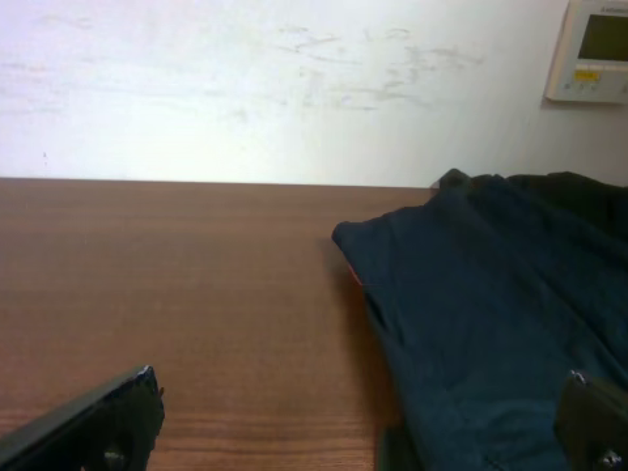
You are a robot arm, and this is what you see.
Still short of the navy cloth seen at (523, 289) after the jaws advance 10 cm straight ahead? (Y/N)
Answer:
Y
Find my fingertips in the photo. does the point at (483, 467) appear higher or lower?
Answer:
In the photo, the point at (483, 467) appears lower than the fingertips.
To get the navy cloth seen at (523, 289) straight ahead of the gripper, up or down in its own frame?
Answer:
It's down.
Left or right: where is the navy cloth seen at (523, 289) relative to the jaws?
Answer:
That's right.
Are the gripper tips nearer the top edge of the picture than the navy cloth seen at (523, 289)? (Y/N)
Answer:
N.
